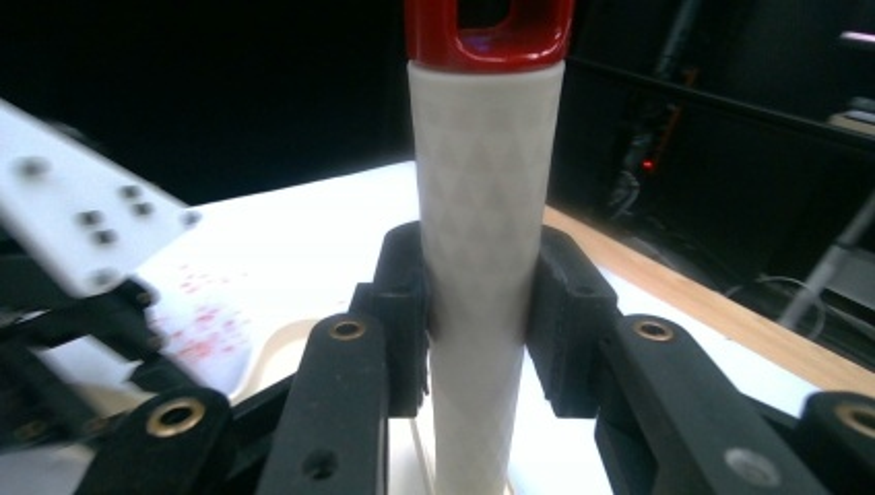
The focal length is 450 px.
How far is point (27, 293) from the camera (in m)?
0.146
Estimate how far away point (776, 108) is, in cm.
146.6
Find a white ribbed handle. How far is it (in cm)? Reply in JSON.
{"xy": [483, 114], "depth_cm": 6.8}
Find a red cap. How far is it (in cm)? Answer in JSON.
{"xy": [523, 46], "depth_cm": 6.5}
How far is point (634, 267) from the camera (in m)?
0.464
